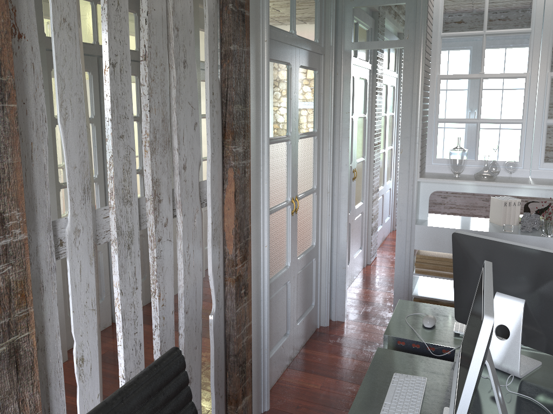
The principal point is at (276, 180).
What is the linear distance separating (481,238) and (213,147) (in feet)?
3.85

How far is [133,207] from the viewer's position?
1661mm

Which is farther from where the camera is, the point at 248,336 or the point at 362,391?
the point at 248,336

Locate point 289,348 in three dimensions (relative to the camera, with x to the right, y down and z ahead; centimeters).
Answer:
(8, 112, 318)

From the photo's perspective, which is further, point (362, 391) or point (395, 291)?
point (395, 291)

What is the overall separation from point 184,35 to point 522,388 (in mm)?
1804

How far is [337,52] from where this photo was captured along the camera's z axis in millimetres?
3550

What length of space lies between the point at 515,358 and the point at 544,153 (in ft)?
7.03

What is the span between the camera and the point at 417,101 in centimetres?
338

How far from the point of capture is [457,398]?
1.29 metres

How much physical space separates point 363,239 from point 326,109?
1974 millimetres

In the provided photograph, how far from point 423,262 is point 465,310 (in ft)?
5.11

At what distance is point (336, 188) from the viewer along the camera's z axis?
370 cm

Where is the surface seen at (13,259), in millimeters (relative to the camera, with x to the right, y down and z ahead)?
(-656, 198, 1192)

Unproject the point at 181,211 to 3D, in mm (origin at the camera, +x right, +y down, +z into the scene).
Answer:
(-383, 124, 1933)

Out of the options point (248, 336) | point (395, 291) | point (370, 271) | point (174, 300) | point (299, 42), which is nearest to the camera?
point (248, 336)

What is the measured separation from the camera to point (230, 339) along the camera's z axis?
2.36 m

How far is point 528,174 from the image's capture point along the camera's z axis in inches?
137

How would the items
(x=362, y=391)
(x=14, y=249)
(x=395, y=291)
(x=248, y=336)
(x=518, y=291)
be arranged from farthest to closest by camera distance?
(x=395, y=291)
(x=248, y=336)
(x=518, y=291)
(x=362, y=391)
(x=14, y=249)

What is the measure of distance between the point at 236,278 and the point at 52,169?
60.6 inches

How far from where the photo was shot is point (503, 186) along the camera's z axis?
3424mm

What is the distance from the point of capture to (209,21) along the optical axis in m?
2.03

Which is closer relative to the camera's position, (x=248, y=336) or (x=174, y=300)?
(x=248, y=336)
